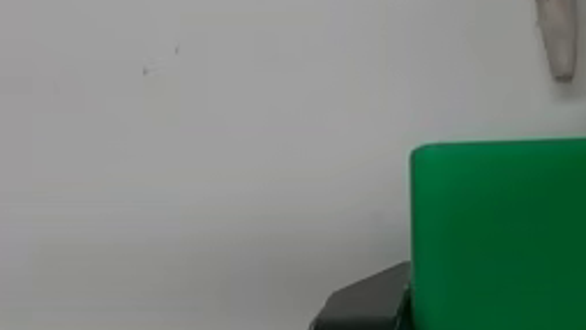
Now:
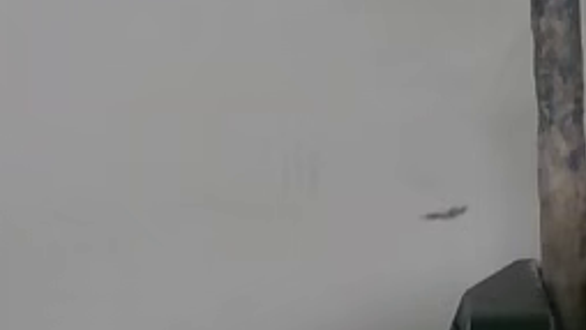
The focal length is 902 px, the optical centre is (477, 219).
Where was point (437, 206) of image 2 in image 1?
out of view
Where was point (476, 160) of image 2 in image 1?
out of view
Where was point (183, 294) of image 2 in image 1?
[396, 157]
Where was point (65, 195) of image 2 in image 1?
[265, 34]
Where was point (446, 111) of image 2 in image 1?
out of view
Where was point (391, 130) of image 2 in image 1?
out of view
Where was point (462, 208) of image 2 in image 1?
out of view
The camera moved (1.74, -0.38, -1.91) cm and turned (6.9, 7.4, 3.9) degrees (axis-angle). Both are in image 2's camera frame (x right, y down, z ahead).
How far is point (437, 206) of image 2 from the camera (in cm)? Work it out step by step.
Match in image 1: out of view, so can't triangulate
Estimated depth ≈ 13.0 cm
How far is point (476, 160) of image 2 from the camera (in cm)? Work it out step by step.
Match in image 1: out of view, so can't triangulate
Estimated depth ≈ 13.2 cm
